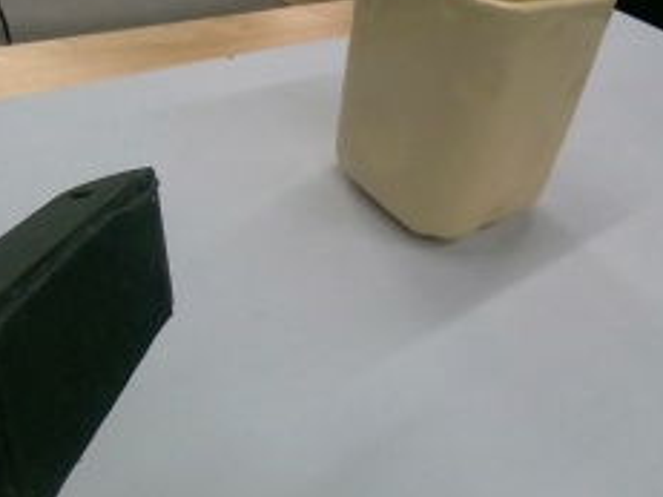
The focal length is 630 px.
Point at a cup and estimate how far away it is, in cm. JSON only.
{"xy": [466, 61], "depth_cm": 22.0}
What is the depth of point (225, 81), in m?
0.36
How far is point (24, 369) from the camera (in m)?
0.06
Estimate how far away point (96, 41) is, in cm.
41.4
